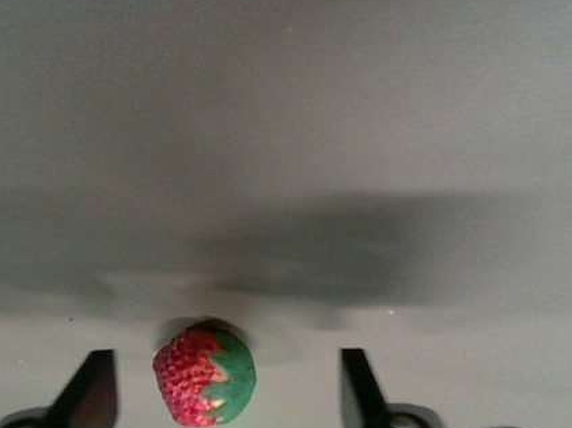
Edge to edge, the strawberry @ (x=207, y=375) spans 3.2 centimetres.
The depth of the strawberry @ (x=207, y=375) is 16.9 centimetres.
